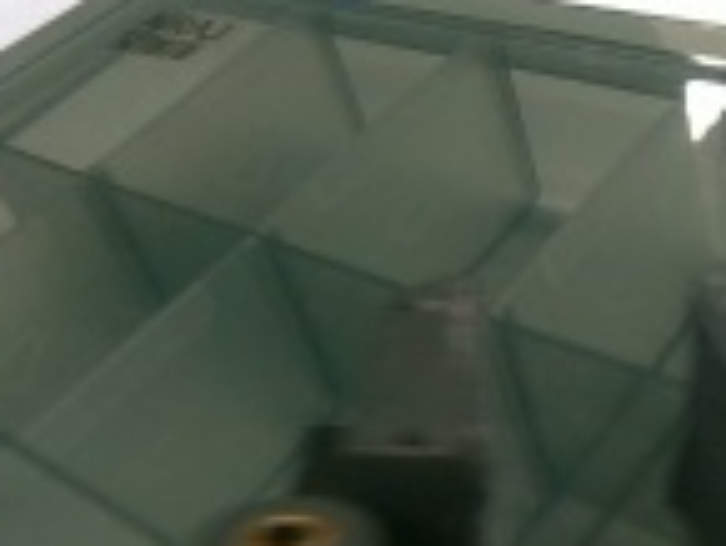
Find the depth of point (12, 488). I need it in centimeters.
15.8 centimeters
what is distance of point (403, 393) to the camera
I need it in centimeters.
9.1 centimeters
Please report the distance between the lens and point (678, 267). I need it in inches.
7.0 inches
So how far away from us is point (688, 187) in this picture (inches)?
7.0 inches
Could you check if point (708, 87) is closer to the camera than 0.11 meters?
no
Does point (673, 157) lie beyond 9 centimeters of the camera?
yes
